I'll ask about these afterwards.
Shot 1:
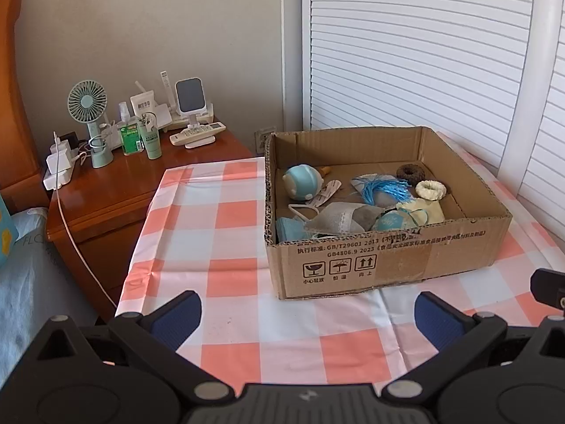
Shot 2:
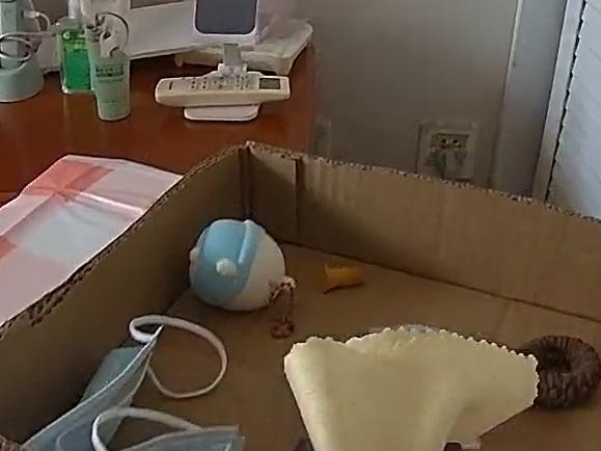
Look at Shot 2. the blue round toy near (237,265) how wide 49 mm
